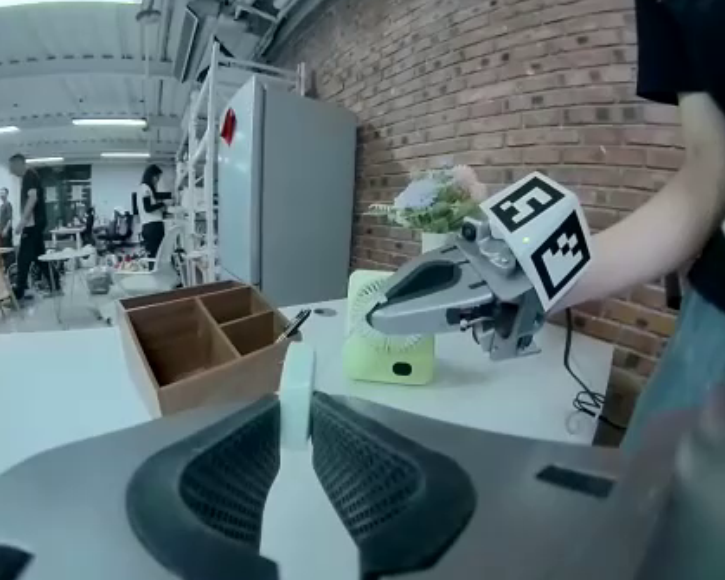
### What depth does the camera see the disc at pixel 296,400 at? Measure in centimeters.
10.3

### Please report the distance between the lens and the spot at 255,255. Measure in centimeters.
97.6

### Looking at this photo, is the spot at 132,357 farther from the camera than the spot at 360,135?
nope

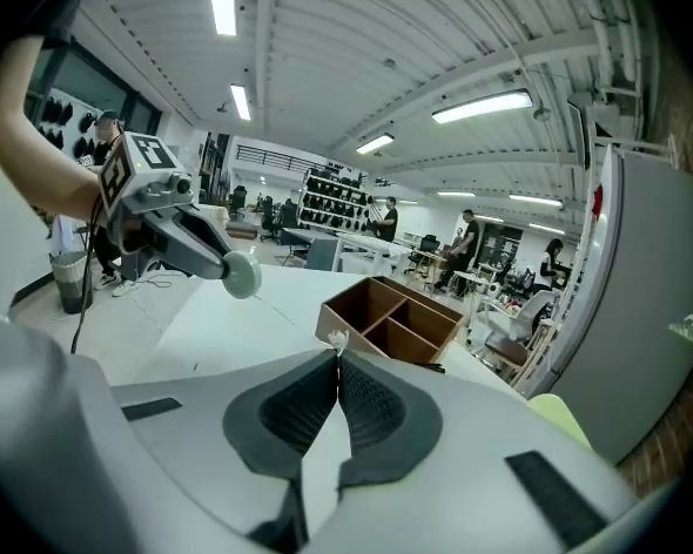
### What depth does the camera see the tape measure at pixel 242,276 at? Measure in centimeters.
16.7

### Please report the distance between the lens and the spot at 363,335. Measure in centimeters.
25.3

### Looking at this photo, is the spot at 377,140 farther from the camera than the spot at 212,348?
yep

